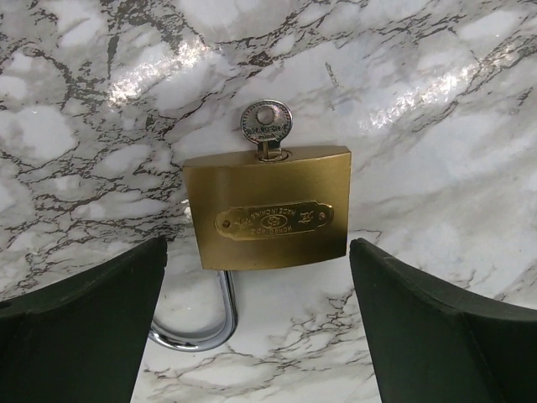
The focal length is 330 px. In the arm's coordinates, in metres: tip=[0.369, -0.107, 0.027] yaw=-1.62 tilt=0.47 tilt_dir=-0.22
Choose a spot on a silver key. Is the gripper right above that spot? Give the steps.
Silver key: at (266, 126)
Where the gripper would land: (256, 246)
Offset right in the image ≈ 0.004 m
Offset up in the image ≈ 0.054 m
Image right, in the arm's axes = (cos(yaw), sin(yaw)) = (cos(-1.62), sin(-1.62)) = (-0.049, -0.999)
Image up, in the arm's axes = (-sin(yaw), cos(yaw)) = (0.999, -0.049)
Move = offset right * image right + offset up * image up = 0.004 * (-0.049, -0.999) + 0.054 * (0.999, -0.049) = (0.054, -0.007) m
New position = tip + move = (0.369, -0.107) + (0.054, -0.007) = (0.423, -0.114) m
Length of the move = sqrt(0.054^2 + (-0.007)^2) = 0.054 m
Lined up (within 0.02 m)? 0.054 >= 0.02, so no
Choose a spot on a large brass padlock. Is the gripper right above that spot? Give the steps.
Large brass padlock: at (267, 211)
Where the gripper would land: (256, 246)
Offset right in the image ≈ 0.004 m
Offset up in the image ≈ 0.022 m
Image right, in the arm's axes = (cos(yaw), sin(yaw)) = (cos(-1.62), sin(-1.62)) = (-0.049, -0.999)
Image up, in the arm's axes = (-sin(yaw), cos(yaw)) = (0.999, -0.049)
Move = offset right * image right + offset up * image up = 0.004 * (-0.049, -0.999) + 0.022 * (0.999, -0.049) = (0.022, -0.005) m
New position = tip + move = (0.369, -0.107) + (0.022, -0.005) = (0.391, -0.112) m
Length of the move = sqrt(0.022^2 + (-0.005)^2) = 0.023 m
Lined up (within 0.02 m)? 0.023 >= 0.02, so no
